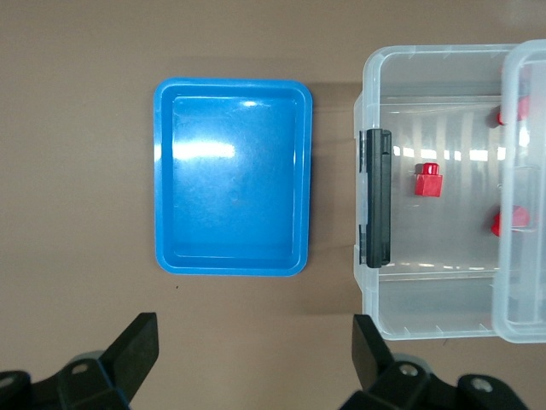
On which side should I place a label so it stays clear of the red block @ (429, 181), left or right? left
If someone wrote a minus sign in front of their answer for the length of the blue tray @ (232, 138) minus the length of the red block @ (429, 181), did they err? yes
The red block @ (429, 181) is smaller than the blue tray @ (232, 138) in real life: true or false? true
